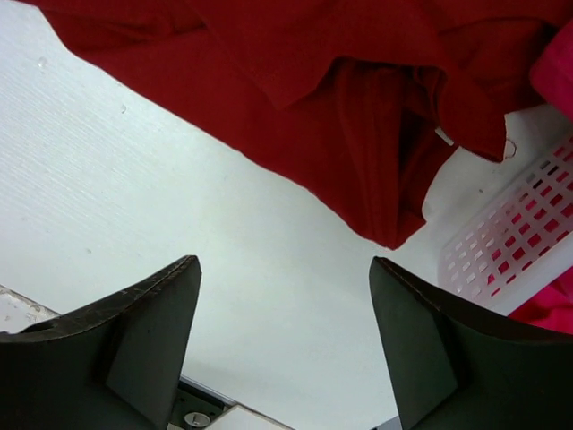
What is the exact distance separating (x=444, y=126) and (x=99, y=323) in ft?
0.582

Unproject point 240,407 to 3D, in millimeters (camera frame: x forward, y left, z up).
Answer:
(397, 49, -219)

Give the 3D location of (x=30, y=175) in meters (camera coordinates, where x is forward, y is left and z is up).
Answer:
(0.257, 0.186, 0.028)

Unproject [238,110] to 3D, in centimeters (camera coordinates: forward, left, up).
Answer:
(21.6, 2.7, 6.3)

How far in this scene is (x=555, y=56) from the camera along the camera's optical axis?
0.163 meters

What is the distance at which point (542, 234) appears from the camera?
0.173 meters

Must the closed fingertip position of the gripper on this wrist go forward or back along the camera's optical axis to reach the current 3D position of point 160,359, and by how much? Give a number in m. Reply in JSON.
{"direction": "back", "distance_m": 0.045}

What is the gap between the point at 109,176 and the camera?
0.255 m

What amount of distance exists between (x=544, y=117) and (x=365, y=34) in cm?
14.0

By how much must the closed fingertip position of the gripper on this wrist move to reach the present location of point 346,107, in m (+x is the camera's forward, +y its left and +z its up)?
(0.044, -0.034, 0.079)

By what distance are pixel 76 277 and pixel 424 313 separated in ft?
1.021

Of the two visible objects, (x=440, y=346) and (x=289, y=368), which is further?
(x=289, y=368)

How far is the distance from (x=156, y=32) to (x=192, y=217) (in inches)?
5.04

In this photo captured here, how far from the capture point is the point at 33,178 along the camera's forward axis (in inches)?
10.19

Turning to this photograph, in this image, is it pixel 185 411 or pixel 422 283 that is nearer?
pixel 422 283

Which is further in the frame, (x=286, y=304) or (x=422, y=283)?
(x=286, y=304)

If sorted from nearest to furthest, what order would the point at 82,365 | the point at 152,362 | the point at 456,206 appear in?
1. the point at 82,365
2. the point at 152,362
3. the point at 456,206

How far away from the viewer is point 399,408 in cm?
11.1

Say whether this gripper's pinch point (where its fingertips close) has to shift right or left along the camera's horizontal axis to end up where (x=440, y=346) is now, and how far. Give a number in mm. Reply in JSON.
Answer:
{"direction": "right", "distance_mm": 36}

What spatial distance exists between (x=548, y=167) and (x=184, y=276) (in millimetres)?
219

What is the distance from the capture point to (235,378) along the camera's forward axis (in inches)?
14.74

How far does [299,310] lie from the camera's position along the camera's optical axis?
316 mm

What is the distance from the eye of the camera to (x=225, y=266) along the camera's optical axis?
29.3cm

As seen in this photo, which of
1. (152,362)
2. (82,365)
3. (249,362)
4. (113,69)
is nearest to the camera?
(82,365)

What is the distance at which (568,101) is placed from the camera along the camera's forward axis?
0.158 metres

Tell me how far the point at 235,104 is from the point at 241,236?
10.5 centimetres

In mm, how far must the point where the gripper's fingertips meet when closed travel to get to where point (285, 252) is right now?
134
